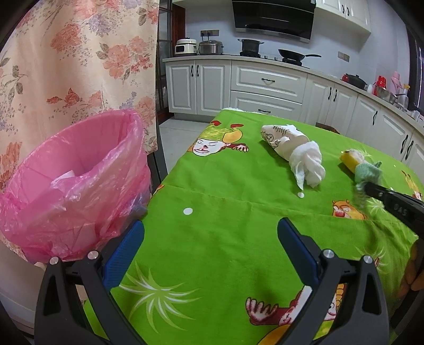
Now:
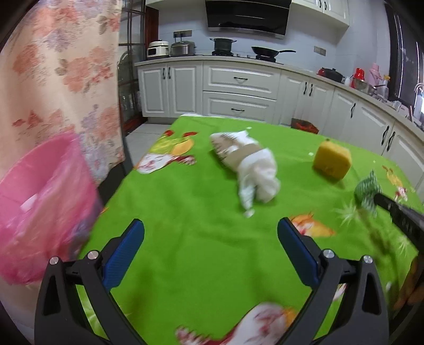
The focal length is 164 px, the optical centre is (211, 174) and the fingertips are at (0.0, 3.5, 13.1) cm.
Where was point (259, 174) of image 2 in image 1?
[310, 161]
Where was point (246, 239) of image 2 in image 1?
[302, 215]
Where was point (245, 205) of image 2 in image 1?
[300, 186]
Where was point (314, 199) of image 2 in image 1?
[348, 190]
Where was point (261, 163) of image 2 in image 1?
[310, 153]
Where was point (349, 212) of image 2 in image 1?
[376, 203]
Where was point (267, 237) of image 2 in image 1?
[317, 216]
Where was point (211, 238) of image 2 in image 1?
[273, 213]
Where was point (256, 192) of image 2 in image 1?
[306, 178]
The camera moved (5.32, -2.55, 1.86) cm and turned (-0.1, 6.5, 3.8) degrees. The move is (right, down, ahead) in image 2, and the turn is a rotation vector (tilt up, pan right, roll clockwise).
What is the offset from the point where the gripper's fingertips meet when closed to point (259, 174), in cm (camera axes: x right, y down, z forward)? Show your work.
In image 1: (310, 161)
Lens distortion: too large to triangulate
Depth by eye ≈ 18.5 cm
Right of the camera ≈ 5.7 cm
Down from the camera ≈ 0.0 cm
Offset = (right, down, depth) - fingertips = (5.7, 0.0, 18.5) - (0.0, 3.5, 13.1) = (5.7, -3.5, 5.4) cm
Would the fingertips close on that exact spot? no
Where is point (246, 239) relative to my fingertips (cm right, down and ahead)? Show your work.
In image 1: (302, 215)
Lens distortion: too large to triangulate
Depth by eye ≈ 15.7 cm
Right of the camera ≈ 3.7 cm
Down from the camera ≈ 6.7 cm
Offset = (right, down, depth) - fingertips = (3.7, 6.7, 15.7) - (0.0, 3.5, 13.1) = (3.7, 3.2, 2.6) cm
Would the fingertips close on that exact spot? no
